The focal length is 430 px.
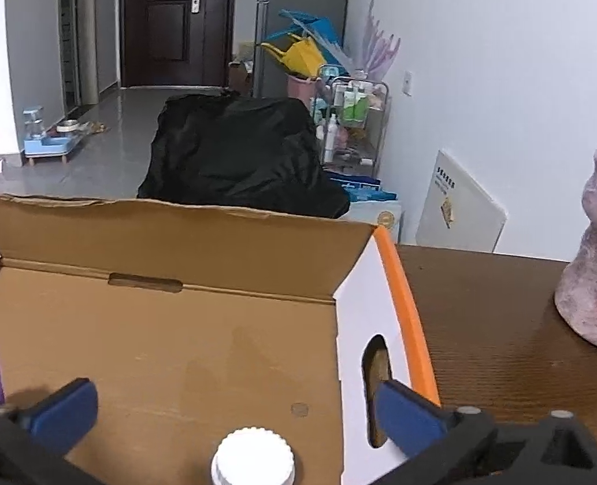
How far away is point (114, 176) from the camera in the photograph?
219.7 centimetres

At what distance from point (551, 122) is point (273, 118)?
0.81m

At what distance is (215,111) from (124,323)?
1.11 m

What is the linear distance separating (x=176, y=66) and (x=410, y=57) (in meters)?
3.23

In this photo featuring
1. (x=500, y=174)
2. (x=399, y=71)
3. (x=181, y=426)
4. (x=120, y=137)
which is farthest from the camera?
(x=120, y=137)

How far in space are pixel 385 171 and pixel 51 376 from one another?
1.67 m

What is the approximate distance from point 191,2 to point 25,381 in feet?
14.44

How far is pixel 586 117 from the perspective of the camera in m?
0.64

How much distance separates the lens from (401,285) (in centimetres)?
22.4

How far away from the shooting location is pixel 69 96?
2991 millimetres

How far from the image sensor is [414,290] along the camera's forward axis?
34.7 centimetres

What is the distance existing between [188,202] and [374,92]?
0.94 meters

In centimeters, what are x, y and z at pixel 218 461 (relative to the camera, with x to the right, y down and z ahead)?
(-3.5, 10.0, 17.7)

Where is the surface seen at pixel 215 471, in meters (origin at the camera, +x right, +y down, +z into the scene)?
(-0.037, 0.108, 0.181)

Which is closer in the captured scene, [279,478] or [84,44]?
[279,478]

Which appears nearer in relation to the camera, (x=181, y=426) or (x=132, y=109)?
(x=181, y=426)

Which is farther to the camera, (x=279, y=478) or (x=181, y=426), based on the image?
(x=181, y=426)

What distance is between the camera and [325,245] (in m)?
0.29

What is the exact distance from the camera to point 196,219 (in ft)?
0.92

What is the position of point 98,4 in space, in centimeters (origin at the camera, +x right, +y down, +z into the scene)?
(-169.6, -220.8, 314.6)

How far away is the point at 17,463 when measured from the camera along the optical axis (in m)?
0.06

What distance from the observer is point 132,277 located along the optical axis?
0.999ft

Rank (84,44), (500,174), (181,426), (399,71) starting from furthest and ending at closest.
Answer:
(84,44) > (399,71) > (500,174) > (181,426)
